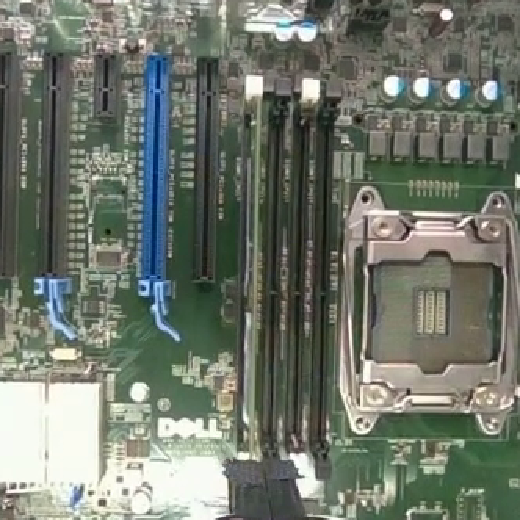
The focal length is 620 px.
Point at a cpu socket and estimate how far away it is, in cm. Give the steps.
Location: (434, 342)
Edges: (434, 412), (437, 213)
Size in pixels = √((437 − 434)² + (412 − 213)²) = 199 px
Real size ≈ 8.3 cm
Depth = focal length × real size / size in pixels = 620 × 8.3 / 199 = 25.9 cm
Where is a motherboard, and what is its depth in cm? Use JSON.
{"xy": [292, 202], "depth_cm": 25.6}
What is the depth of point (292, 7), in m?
0.257
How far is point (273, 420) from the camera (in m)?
0.257
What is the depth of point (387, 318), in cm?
25.7
